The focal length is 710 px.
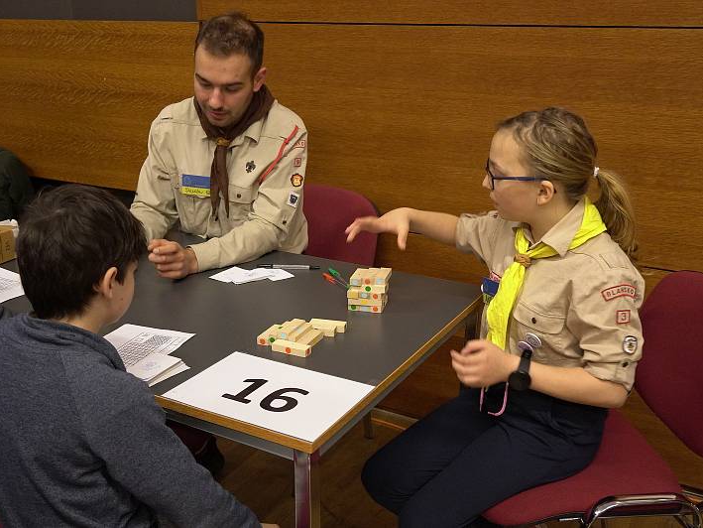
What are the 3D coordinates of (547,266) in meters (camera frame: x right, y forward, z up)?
(0.50, 1.81, -0.01)

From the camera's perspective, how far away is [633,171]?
2.59 metres

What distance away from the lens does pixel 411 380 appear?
3.25 metres

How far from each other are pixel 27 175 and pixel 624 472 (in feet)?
11.9

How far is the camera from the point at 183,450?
132cm

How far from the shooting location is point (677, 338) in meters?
1.89

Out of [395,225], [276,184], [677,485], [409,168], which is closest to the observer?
[677,485]

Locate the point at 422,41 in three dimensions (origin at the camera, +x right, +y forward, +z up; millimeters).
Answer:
(285, 2856, 890)

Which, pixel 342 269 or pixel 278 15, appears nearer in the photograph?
pixel 342 269

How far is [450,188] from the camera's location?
9.66 feet

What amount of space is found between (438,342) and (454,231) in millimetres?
464

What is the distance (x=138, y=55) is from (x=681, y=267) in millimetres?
2695

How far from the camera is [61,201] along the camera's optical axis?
132 cm

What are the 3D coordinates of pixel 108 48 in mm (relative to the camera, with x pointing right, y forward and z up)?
(-1257, 3680, 1116)

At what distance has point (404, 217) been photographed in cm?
219

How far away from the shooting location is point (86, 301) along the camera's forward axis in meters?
1.35

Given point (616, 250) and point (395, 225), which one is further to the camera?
point (395, 225)

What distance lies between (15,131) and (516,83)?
9.75ft

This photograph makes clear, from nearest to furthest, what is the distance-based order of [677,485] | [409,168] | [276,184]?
[677,485]
[276,184]
[409,168]

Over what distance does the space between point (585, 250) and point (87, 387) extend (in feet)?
3.89

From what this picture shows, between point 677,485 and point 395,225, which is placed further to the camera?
point 395,225

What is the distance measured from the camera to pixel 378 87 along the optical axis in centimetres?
300

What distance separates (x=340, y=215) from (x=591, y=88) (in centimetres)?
104
